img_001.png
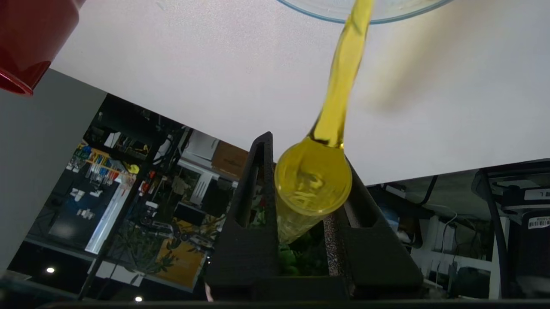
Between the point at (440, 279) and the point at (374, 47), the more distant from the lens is the point at (440, 279).
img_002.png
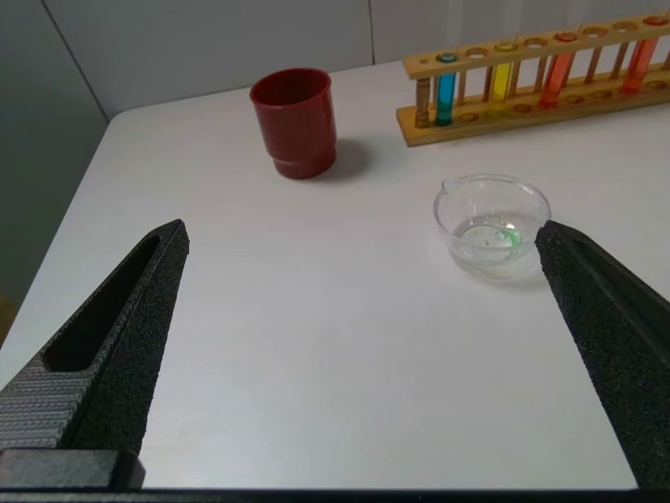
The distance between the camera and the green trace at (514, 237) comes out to 0.39 m.
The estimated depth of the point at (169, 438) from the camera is 0.30 m.
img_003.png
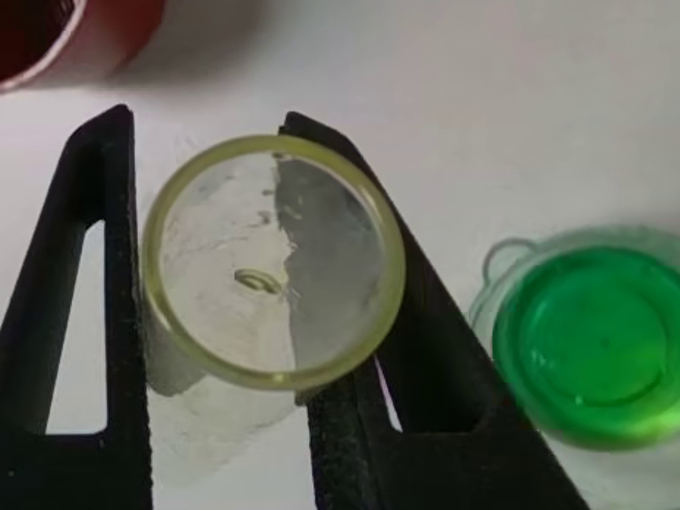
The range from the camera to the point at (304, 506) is 0.37 m.
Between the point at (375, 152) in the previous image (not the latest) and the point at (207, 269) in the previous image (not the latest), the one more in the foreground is the point at (207, 269) in the previous image (not the latest).
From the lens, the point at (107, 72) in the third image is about 0.34 m away.
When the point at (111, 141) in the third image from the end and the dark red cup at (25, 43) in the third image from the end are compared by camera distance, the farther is the point at (111, 141) in the third image from the end.
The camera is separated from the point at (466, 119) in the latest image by 0.34 m.
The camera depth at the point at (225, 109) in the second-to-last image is 0.61 m.
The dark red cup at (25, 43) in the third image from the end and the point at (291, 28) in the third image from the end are 0.16 m apart.
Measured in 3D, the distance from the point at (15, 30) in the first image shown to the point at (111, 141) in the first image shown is 2.38 m.
